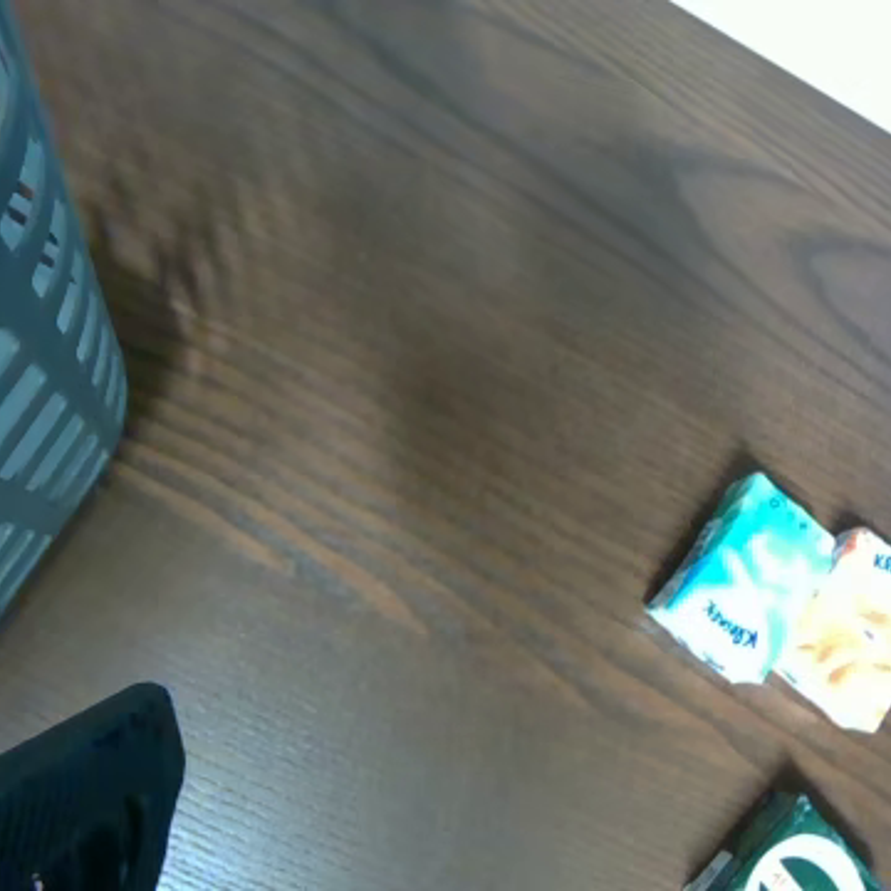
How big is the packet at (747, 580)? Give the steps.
Physical size ≈ 7.5 cm
Edge pixels: (697, 655), (798, 508)
Size in pixels = √((798 - 697)² + (655 - 508)²) = 178 px
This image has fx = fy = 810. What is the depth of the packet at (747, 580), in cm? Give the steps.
Depth = focal length × physical size / size in pixels = 810 × 7.5 / 178 = 34.1 cm
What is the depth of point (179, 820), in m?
0.29
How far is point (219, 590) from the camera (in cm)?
30.9
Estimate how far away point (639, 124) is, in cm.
40.9
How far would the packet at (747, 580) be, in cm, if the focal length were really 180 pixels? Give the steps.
Depth = focal length × physical size / size in pixels = 180 × 7.5 / 178 = 7.6 cm
